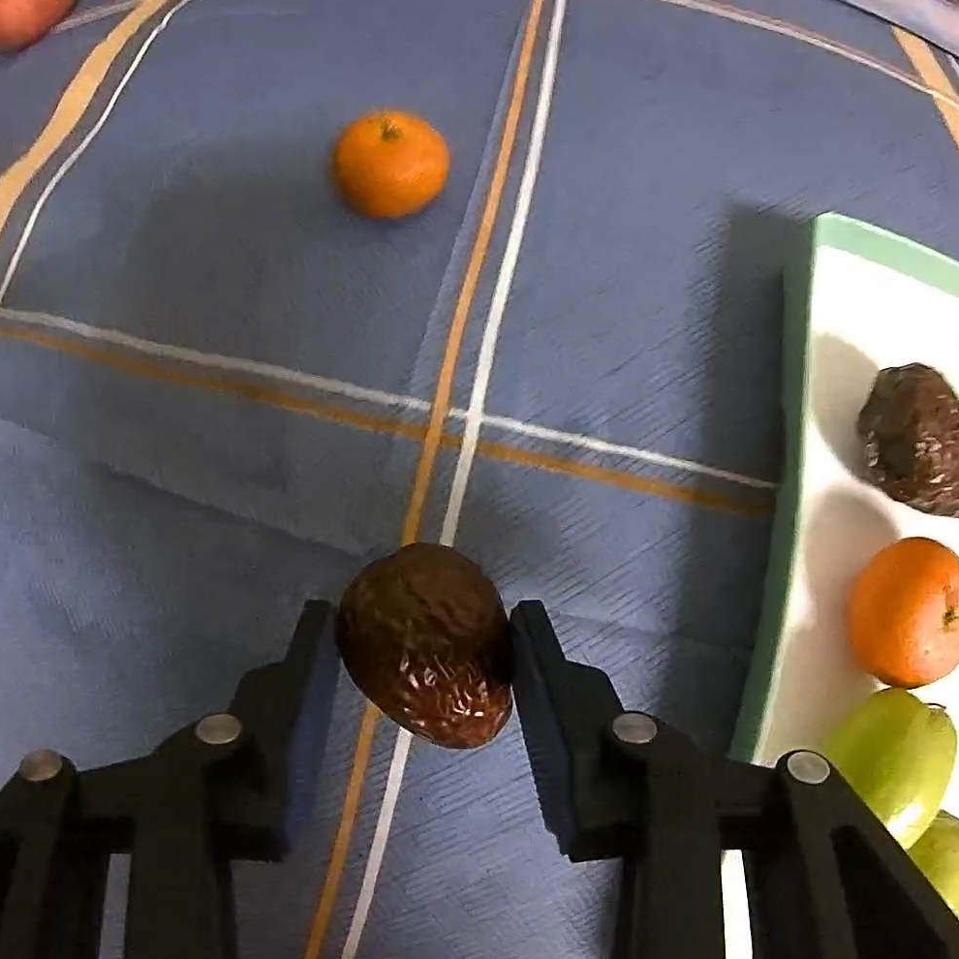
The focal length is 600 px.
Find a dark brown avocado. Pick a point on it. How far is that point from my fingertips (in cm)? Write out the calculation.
Where the fingertips would meet: pixel (422, 628), depth: about 12.9 cm
Dark brown avocado: pixel (422, 619), depth: about 10.8 cm
Ahead = object depth - fingertip depth = 10.8 - 12.9 = -2.1 cm
Right of the fingertips: about 0.0 cm
Down from the fingertips: about -0.8 cm
Straight-line distance = sqrt(ahead^2 + right^2 + down^2) = sqrt((-2.1)^2 + 0.0^2 + (-0.8)^2) = 2.2 cm
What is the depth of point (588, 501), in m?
0.146
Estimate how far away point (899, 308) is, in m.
0.140
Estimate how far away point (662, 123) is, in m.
0.170
